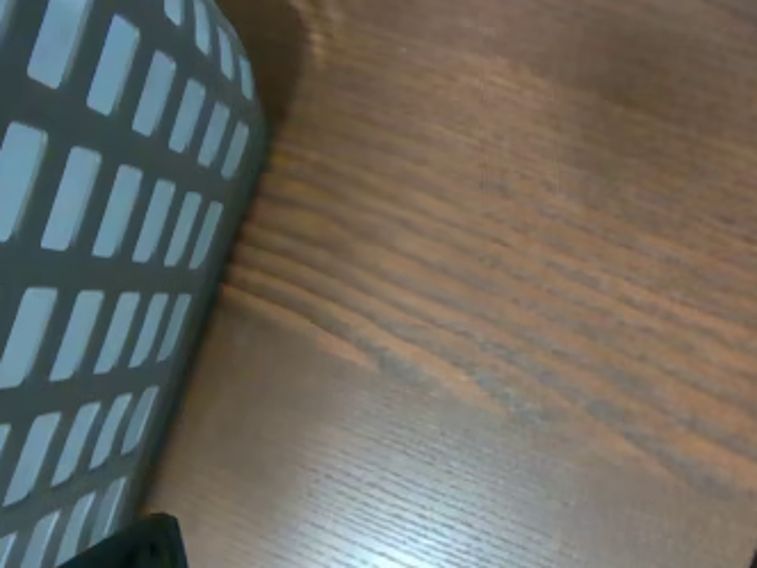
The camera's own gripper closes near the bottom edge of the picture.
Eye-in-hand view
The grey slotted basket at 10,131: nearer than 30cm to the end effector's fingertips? yes
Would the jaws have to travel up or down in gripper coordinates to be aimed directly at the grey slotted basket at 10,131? up
